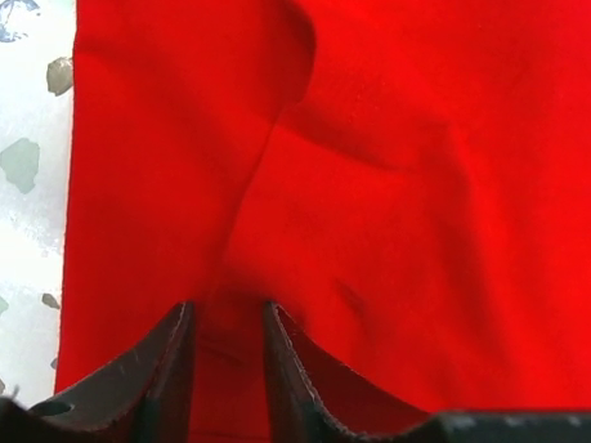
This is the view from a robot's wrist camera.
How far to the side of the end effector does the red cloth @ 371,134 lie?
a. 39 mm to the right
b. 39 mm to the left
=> a.
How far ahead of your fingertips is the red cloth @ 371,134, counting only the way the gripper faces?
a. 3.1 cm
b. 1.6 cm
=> a.
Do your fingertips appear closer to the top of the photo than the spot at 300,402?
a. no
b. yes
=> b.
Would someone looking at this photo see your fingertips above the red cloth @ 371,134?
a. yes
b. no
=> b.
